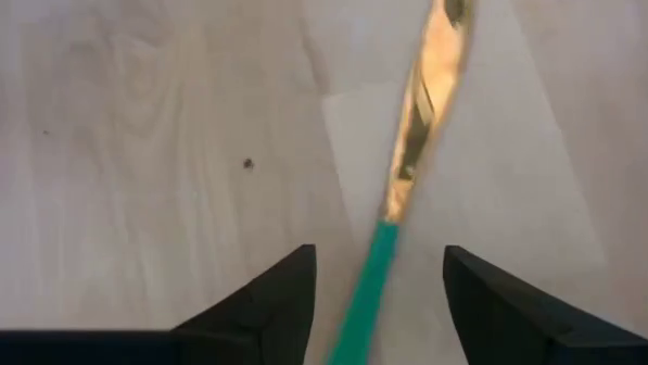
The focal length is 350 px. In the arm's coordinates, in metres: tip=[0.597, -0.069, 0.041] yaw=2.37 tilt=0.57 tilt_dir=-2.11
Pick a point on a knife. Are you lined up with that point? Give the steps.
Knife: pixel (418, 120)
Spot straight below the gripper: (388, 259)
Offset right in the image ≈ 0.014 m
Offset up in the image ≈ 0.059 m
Image right, in the arm's axes = (cos(yaw), sin(yaw)) = (cos(2.37), sin(2.37)) = (-0.717, 0.697)
Image up, in the arm's axes = (-sin(yaw), cos(yaw)) = (-0.697, -0.717)
Move = offset right × image right + offset up × image up = 0.014 × (-0.717, 0.697) + 0.059 × (-0.697, -0.717) = (-0.051, -0.033) m
Target = tip + move = (0.597, -0.069) + (-0.051, -0.033) = (0.546, -0.102) m
Distance to move = √((-0.051)² + (-0.033)²) = 0.061 m
Lined up (within 0.02 m)? 0.061 ≥ 0.02, so no
